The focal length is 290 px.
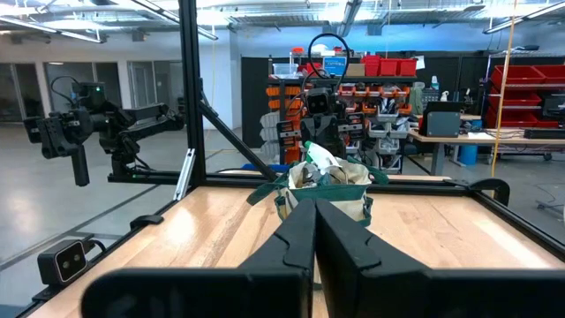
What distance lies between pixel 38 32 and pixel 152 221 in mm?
5992

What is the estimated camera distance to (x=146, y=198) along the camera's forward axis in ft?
9.612

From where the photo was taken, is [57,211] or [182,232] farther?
[57,211]

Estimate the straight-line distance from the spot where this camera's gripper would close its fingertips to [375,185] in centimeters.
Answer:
67.2

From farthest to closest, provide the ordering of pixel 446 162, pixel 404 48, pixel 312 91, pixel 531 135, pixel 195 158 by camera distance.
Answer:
pixel 404 48 → pixel 446 162 → pixel 531 135 → pixel 195 158 → pixel 312 91

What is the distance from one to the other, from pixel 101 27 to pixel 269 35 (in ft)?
8.928

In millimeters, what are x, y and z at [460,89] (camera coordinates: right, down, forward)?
(2359, -956, 3783)

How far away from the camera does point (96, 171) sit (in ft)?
12.360

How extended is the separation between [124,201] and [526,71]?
4.884 meters

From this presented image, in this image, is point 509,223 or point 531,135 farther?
point 531,135

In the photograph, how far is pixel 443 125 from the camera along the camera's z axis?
1.999 meters

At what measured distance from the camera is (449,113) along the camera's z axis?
197.6cm

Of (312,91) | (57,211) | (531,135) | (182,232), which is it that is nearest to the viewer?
(182,232)

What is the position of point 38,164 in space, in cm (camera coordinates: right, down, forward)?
(-352.6, 4.8, 407.0)

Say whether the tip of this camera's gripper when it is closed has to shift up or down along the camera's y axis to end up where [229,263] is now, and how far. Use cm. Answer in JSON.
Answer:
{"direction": "down", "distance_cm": 14.0}

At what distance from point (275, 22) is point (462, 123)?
3.432m

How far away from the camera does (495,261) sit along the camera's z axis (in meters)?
0.443

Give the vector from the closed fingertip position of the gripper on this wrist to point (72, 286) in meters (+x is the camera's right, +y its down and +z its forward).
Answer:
(-0.300, 0.153, 0.279)

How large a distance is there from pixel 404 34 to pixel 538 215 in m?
3.138

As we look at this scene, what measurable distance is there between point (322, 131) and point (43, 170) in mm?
4631

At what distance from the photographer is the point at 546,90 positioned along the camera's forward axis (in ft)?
11.558

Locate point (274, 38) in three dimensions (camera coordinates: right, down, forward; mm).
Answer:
(-140, -2031, 4713)

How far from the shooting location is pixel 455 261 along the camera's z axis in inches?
17.53

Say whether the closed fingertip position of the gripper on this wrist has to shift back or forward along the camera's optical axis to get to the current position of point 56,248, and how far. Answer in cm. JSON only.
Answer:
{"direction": "forward", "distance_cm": 27.6}

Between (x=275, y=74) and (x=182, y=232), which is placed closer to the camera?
(x=182, y=232)

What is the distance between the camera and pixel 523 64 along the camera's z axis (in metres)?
3.656

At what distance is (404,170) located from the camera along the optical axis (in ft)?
10.858
